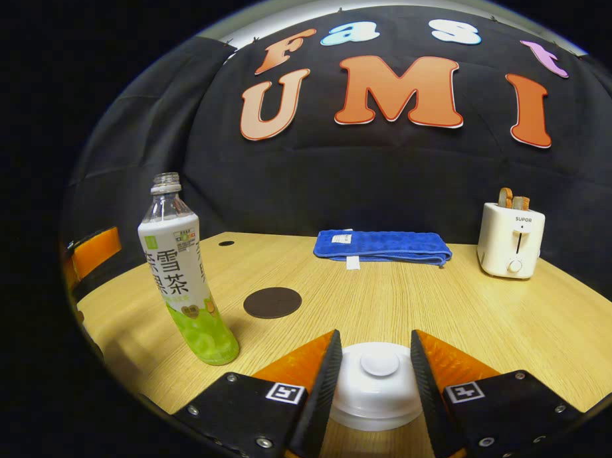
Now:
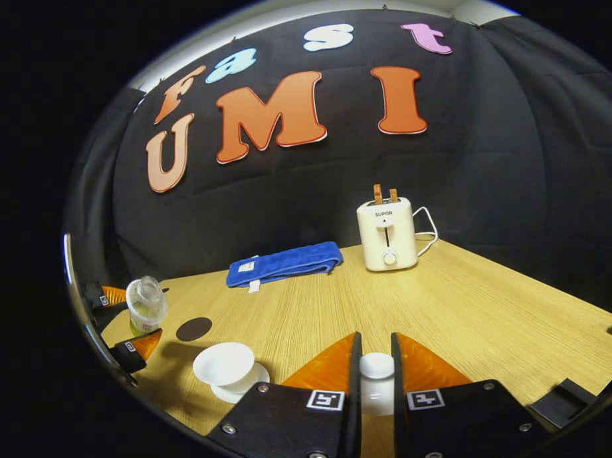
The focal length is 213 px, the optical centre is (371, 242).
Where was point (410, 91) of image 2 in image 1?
[540, 105]
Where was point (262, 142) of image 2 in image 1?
[391, 113]
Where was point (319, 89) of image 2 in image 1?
[457, 78]
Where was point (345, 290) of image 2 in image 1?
[468, 289]
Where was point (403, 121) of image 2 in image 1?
[532, 132]
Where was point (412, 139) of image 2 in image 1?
[536, 152]
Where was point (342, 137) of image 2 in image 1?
[474, 131]
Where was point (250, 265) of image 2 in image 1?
[347, 238]
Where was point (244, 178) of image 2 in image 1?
[361, 145]
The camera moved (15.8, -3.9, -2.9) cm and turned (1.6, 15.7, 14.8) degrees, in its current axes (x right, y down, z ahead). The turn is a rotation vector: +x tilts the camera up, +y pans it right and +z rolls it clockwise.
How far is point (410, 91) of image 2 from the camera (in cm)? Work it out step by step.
In image 1: (540, 105)
Lens distortion: too large to triangulate
Depth by eye: about 55.3 cm
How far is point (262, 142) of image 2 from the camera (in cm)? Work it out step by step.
In image 1: (391, 113)
Lens distortion: too large to triangulate
Depth by eye: about 55.6 cm
